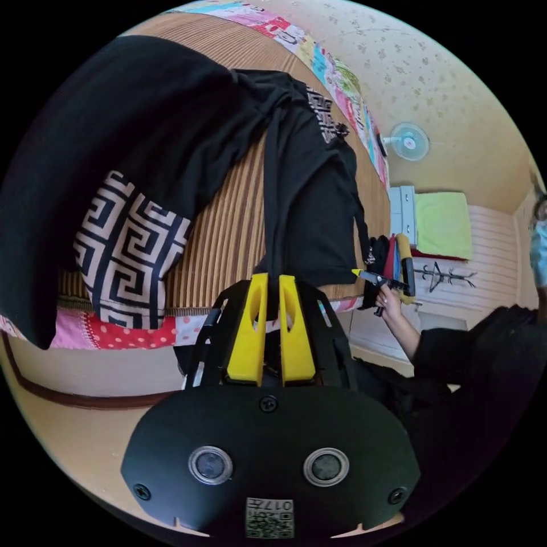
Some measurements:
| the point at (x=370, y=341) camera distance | 222.0 centimetres |
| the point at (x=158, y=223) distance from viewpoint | 14.9 centimetres |
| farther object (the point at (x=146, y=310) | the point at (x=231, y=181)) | the point at (x=231, y=181) |
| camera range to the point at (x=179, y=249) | 16.8 centimetres |
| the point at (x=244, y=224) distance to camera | 23.2 centimetres |
